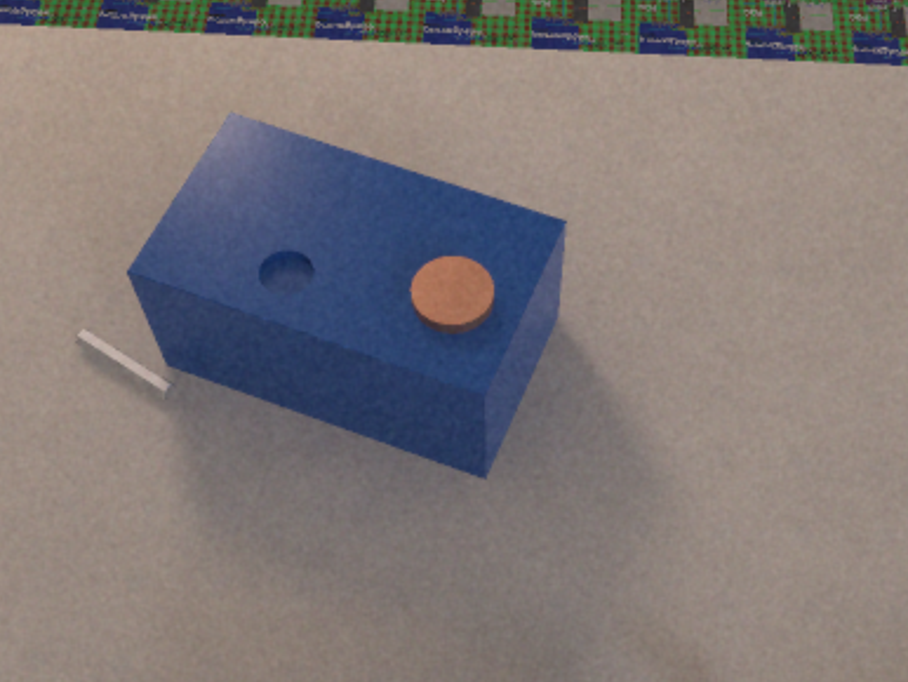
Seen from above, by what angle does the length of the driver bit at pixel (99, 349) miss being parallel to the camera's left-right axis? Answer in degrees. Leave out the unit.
35
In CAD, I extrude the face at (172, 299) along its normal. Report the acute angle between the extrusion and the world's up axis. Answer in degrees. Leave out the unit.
89
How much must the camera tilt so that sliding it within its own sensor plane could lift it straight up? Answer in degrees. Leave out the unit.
58
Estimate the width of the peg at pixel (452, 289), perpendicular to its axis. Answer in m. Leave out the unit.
0.035
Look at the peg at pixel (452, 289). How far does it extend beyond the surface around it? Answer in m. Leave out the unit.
0.007
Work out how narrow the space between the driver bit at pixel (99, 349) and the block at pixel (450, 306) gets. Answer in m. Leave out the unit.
0.007
